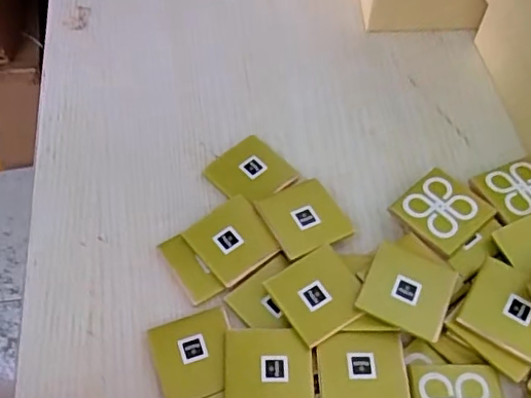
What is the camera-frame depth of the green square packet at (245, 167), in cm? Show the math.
Edges: (202, 171), (299, 176)
Physical size parallel to the image plane ~ 4.9 cm
Size in the image = sqrt((299 - 202)**2 + (176 - 171)**2) = 97 px
Focal length ~ 570 px
Depth = focal length * physical size / size in the image = 570 * 4.9 / 97 = 28.8 cm
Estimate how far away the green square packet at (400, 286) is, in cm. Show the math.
Edges: (366, 273), (447, 308)
Physical size parallel to the image plane ~ 3.8 cm
Size in the image = sqrt((447 - 366)**2 + (308 - 273)**2) = 88 px
Depth = focal length * physical size / size in the image = 570 * 3.8 / 88 = 24.6 cm
